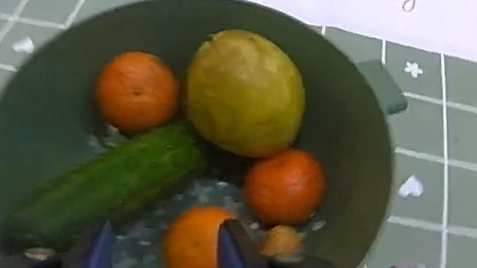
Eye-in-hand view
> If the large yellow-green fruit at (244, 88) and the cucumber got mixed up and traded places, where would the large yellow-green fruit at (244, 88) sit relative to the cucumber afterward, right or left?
left
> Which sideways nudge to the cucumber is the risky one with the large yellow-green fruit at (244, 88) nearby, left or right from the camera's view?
right
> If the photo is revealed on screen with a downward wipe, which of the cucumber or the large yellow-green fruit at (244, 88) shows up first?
the large yellow-green fruit
